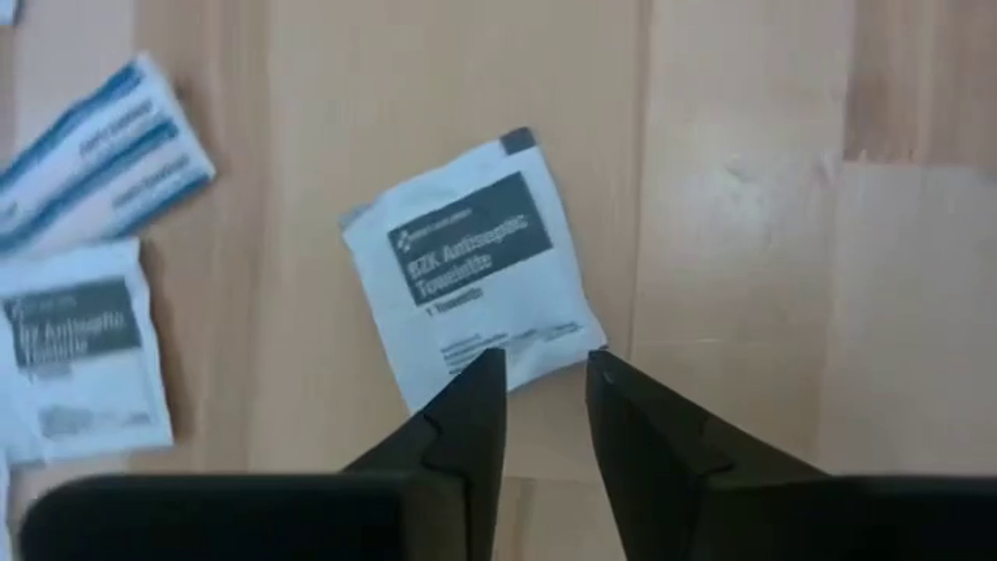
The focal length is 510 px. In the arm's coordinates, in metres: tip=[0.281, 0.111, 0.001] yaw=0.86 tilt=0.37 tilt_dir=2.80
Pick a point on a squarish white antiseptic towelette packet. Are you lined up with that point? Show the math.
Squarish white antiseptic towelette packet: at (474, 279)
Spot straight below the gripper: (549, 362)
Error right in the picture ≈ -0.018 m
Error up in the picture ≈ 0.019 m
Picture right, in the arm's axes = (cos(yaw), sin(yaw)) = (cos(0.86), sin(0.86)) = (0.652, 0.758)
Picture up, in the arm's axes = (-sin(yaw), cos(yaw)) = (-0.758, 0.652)
Move = error right × picture right + error up × picture up = -0.018 × (0.652, 0.758) + 0.019 × (-0.758, 0.652) = (-0.026, -0.001) m
Goal = tip + move = (0.281, 0.111) + (-0.026, -0.001) = (0.255, 0.110) m
Length of the move = √((-0.026)² + (-0.001)²) = 0.026 m
Lined up (within 0.02 m)? 0.026 ≥ 0.02, so no
